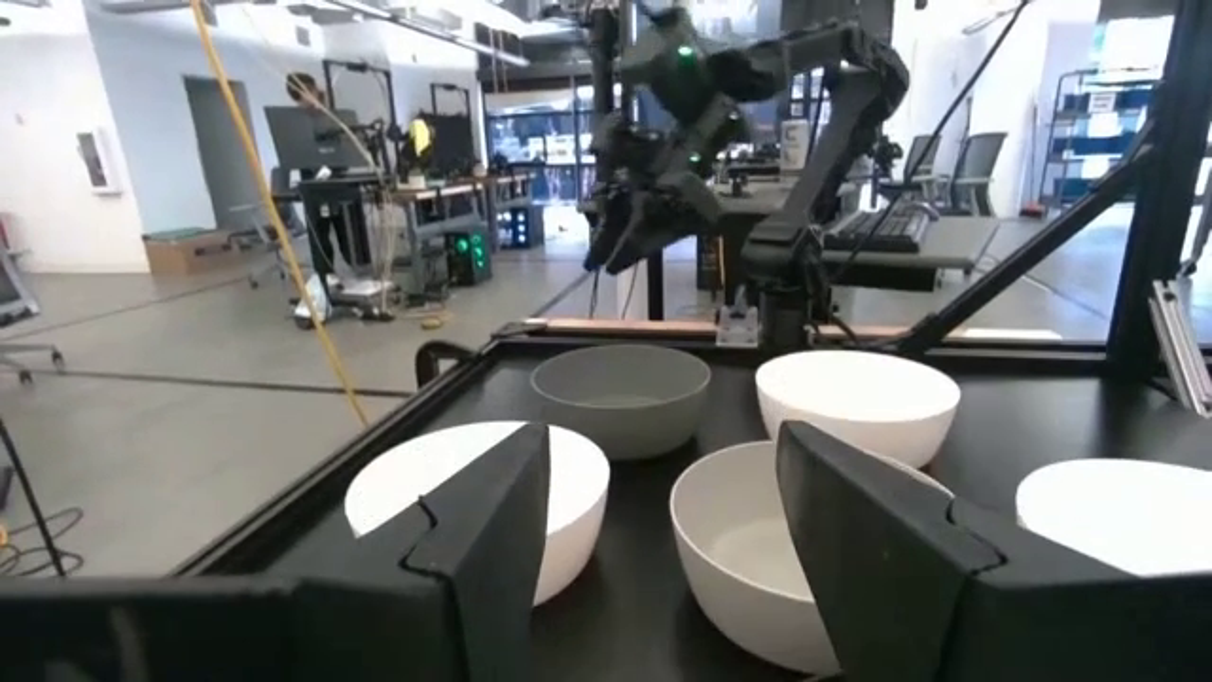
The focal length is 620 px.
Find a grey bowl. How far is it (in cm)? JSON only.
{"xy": [620, 391], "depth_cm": 63.9}
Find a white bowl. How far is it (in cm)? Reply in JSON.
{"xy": [413, 466], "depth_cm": 42.7}
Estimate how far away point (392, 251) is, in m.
4.784
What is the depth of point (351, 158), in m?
4.291
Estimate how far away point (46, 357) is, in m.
3.736
